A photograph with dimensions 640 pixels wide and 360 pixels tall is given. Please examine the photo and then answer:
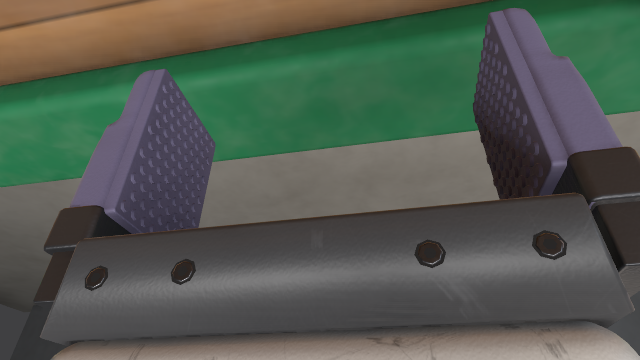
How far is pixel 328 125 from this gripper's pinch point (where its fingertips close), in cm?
21.7

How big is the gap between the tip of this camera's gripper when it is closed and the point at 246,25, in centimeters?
21.8

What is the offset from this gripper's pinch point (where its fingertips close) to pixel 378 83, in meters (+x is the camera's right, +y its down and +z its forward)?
(0.043, -0.046, 0.176)

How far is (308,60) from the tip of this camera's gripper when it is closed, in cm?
17.6

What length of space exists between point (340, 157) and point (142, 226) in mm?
1742

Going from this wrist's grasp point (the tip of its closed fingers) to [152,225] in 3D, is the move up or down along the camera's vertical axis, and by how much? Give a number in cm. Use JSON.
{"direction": "down", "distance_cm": 4.2}

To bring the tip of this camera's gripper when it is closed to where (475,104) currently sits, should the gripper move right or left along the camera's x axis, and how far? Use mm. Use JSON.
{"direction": "right", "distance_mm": 49}

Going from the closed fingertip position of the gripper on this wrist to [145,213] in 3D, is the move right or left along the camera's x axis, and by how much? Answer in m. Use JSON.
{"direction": "left", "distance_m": 0.049}

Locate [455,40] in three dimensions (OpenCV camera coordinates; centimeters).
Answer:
(9.6, -9.9, 27.5)

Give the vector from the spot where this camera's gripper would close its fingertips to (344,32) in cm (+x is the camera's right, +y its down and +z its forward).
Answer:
(1.6, -8.4, 17.1)

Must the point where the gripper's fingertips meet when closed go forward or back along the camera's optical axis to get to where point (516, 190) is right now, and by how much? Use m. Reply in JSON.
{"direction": "back", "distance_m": 0.032}

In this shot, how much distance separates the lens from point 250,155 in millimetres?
382

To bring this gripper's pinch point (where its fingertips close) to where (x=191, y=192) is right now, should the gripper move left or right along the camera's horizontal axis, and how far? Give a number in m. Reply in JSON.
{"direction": "left", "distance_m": 0.045}

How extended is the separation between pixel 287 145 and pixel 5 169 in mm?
302

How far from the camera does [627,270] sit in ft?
0.208

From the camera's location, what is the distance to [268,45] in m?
0.309

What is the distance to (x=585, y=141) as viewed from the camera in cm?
7.5

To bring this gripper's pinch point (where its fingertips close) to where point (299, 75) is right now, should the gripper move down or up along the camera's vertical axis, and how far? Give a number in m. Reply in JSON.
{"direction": "up", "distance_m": 0.051}

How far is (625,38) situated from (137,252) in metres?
0.333

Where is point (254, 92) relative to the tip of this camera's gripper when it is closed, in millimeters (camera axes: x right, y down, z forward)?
(-55, -41, 185)
